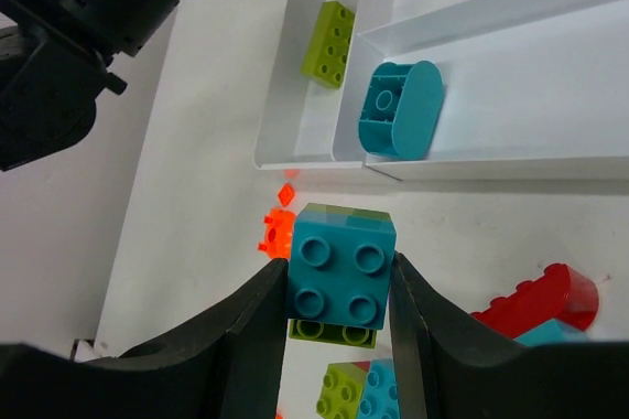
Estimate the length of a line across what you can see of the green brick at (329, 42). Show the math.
Real size ≈ 6.5 cm
Edge pixels: (320, 82), (339, 3)
Apparent size = √((339 - 320)² + (82 - 3)²) = 81 px
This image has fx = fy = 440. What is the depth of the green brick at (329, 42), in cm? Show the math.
Distance from the camera = focal length × real size / apparent size = 440 × 6.5 / 81 = 35.3 cm
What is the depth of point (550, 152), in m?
0.236
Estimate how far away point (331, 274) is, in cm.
13.2
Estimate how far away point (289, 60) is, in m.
0.389
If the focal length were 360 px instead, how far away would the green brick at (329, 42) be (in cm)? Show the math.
Distance from the camera = focal length × real size / apparent size = 360 × 6.5 / 81 = 28.9 cm
